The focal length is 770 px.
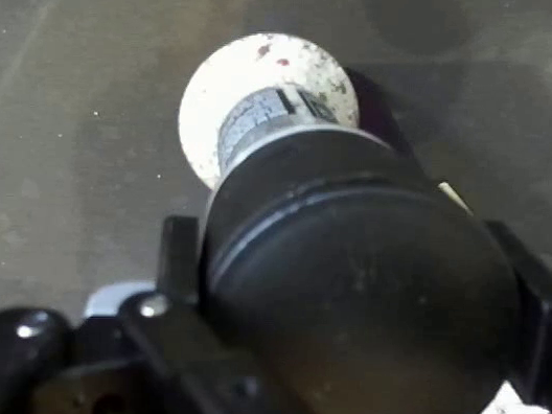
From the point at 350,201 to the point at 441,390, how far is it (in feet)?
0.125

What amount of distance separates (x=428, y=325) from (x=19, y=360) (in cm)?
6.8

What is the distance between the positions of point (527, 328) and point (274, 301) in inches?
1.87

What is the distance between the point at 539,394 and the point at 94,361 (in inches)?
3.07

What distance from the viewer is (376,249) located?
0.130 meters

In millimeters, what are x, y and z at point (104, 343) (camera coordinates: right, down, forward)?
(-27, 21, 119)

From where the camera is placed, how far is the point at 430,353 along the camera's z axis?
0.136 meters

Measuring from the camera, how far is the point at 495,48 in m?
0.417

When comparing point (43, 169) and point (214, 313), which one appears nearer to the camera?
point (214, 313)

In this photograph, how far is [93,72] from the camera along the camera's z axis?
1.360 feet

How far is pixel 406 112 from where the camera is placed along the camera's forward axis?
1.432ft

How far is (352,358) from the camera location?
134 millimetres

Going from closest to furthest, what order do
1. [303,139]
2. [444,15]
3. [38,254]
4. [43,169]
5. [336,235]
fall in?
[336,235], [303,139], [444,15], [43,169], [38,254]

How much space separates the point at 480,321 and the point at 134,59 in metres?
0.313

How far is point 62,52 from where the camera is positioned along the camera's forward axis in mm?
407

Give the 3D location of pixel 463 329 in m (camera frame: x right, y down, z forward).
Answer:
(0.032, 0.021, 0.137)

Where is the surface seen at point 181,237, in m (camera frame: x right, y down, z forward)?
(-0.019, 0.006, 0.149)

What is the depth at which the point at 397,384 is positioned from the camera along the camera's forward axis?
0.137m

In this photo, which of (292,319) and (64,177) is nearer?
(292,319)

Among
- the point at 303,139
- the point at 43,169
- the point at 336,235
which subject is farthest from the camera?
the point at 43,169

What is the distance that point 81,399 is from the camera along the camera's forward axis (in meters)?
0.112

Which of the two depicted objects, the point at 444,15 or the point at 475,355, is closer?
the point at 475,355

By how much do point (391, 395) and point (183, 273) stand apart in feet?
0.138
